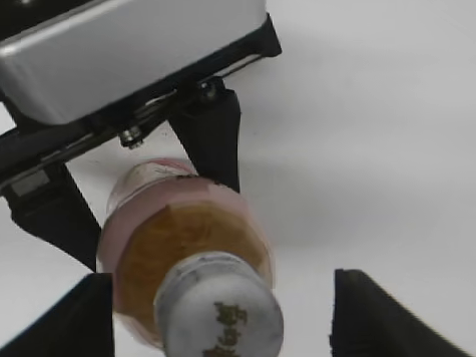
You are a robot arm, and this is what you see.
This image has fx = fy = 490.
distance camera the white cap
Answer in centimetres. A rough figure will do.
11 centimetres.
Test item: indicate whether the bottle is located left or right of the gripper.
Left.
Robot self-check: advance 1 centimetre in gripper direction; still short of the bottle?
Yes.
